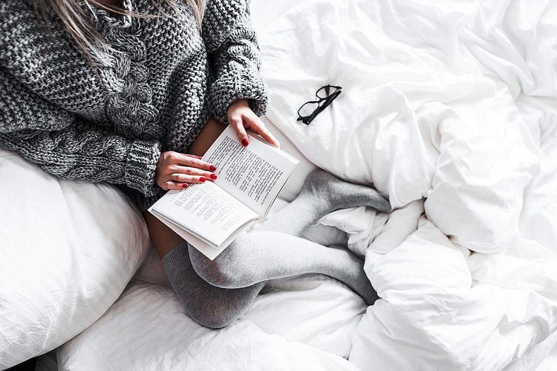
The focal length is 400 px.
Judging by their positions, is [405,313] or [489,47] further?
[489,47]

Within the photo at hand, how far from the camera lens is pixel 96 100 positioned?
676 millimetres

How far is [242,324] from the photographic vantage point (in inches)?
31.2

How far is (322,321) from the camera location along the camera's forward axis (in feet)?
2.68

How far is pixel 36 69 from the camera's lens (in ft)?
1.97

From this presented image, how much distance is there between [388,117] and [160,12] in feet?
1.74

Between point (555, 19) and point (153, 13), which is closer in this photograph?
point (153, 13)

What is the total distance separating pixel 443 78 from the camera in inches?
36.1

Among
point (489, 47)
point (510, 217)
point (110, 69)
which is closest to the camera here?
point (110, 69)

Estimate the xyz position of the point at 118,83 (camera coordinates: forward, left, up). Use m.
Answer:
(0.68, 0.27, 0.17)

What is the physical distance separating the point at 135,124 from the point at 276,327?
487 mm

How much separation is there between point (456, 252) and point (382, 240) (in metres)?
0.15

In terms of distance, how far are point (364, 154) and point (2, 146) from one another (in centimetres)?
72

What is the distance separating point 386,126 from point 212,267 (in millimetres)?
502

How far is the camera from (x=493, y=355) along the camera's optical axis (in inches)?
28.3

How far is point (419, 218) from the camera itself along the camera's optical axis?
92 centimetres

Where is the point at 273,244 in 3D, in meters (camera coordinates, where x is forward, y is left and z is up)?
(0.81, 0.01, -0.12)

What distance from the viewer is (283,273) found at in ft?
2.62

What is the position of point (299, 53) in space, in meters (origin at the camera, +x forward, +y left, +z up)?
(0.98, -0.05, 0.33)

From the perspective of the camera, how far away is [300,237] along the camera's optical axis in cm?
97

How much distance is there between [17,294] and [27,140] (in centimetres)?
26

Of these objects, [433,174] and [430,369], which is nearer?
[430,369]

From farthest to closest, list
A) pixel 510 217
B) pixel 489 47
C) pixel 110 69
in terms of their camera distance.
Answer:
pixel 489 47 > pixel 510 217 > pixel 110 69
